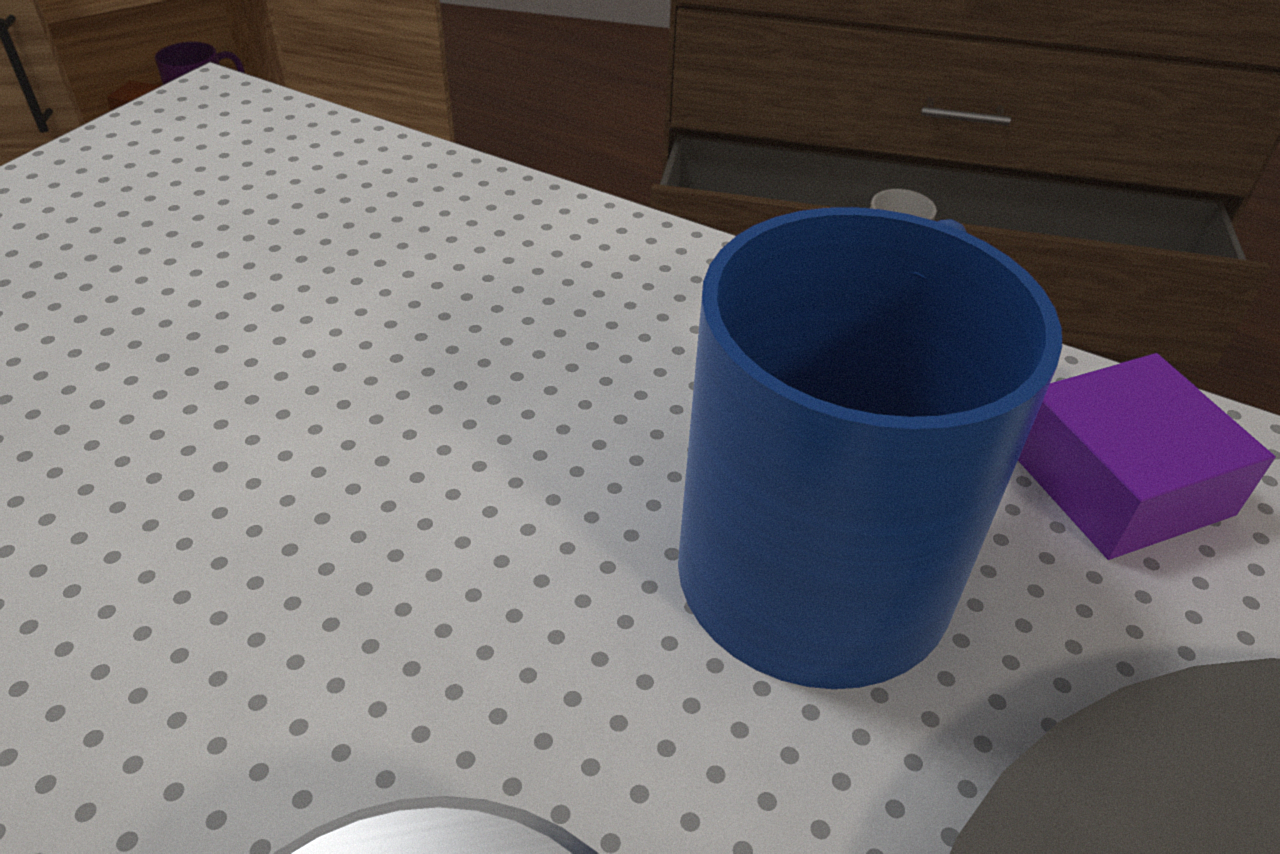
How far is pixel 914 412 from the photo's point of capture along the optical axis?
0.252 metres

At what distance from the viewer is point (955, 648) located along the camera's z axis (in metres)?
0.243

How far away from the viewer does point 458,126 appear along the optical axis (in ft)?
6.550

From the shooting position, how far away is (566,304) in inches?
13.14

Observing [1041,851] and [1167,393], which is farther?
[1167,393]

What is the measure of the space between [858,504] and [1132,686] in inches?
3.26

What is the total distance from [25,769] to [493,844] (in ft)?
0.373

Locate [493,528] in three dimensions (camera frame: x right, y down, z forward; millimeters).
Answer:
(-38, 26, 265)

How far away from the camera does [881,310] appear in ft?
0.785

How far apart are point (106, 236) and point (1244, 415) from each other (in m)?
0.374

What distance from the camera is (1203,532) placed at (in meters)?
0.272

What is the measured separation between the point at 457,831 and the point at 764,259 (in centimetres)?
13.0

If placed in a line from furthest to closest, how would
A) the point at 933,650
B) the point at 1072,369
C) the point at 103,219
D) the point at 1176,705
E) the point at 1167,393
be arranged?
1. the point at 103,219
2. the point at 1072,369
3. the point at 1167,393
4. the point at 933,650
5. the point at 1176,705

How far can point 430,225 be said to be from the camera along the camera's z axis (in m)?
0.364

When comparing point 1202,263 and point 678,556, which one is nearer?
point 678,556

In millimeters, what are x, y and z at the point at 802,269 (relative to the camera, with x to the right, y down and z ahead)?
(37, -36, 231)

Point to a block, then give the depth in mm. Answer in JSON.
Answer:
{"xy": [1140, 455], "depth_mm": 258}

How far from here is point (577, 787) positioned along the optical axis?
0.708ft
